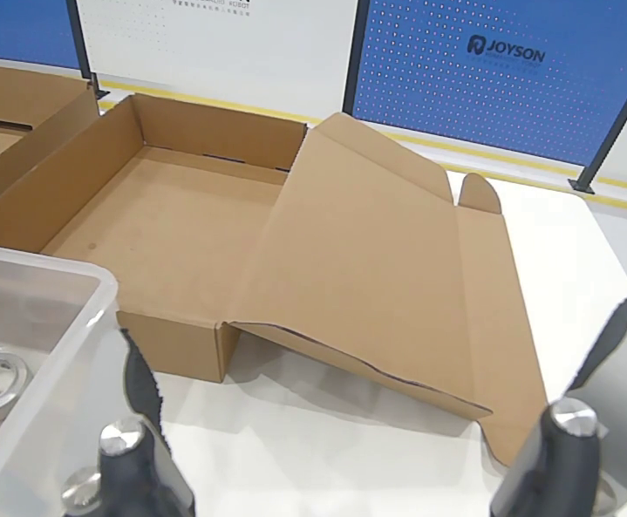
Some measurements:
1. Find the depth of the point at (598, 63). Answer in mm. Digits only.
2040
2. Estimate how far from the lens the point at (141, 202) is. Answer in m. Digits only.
0.472
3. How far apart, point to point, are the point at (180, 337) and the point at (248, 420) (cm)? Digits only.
7.5
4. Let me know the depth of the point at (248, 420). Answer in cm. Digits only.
29.2
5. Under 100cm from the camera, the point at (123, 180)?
yes
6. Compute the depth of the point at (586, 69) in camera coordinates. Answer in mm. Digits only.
2071
